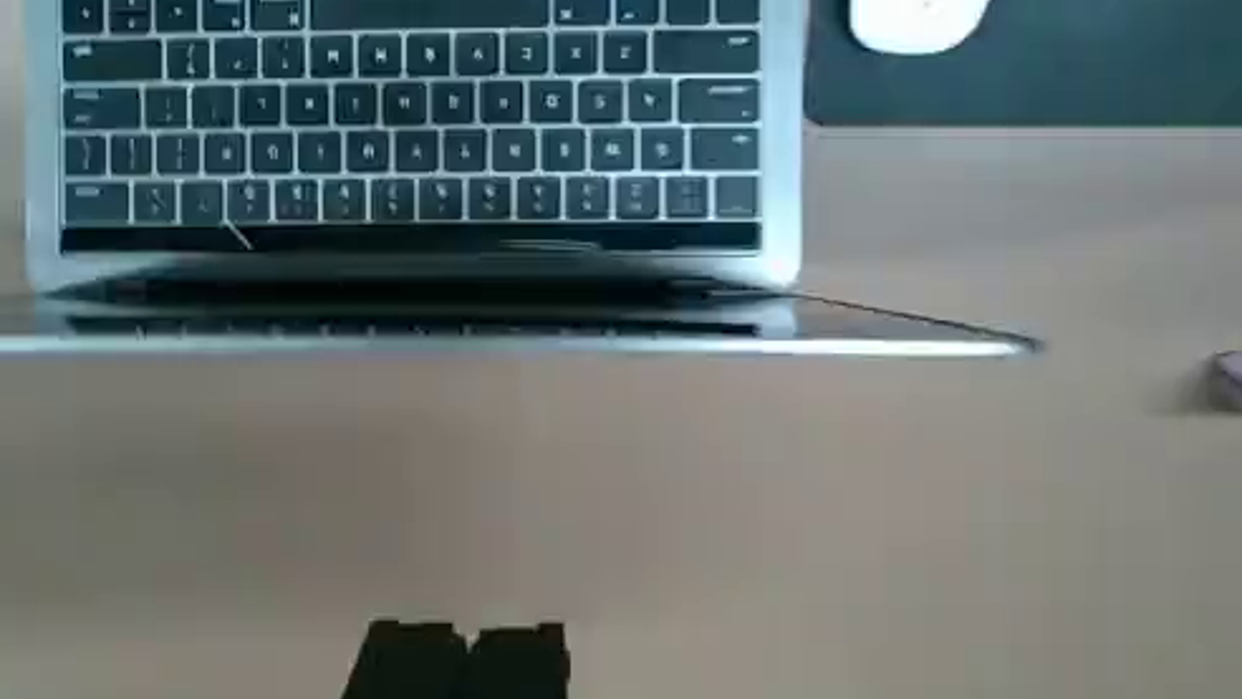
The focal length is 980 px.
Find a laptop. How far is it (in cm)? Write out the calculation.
Pixel: (382, 18)
Opposite edges: (29, 23), (801, 23)
Span in pixels = 801 - 29 = 772 px
Real span ≈ 30.4 cm
Distance = focal length · real span / span in pixels = 980 · 30.4 / 772 = 38.6 cm
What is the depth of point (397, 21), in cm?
37.8
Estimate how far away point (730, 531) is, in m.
0.521
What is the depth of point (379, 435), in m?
0.514
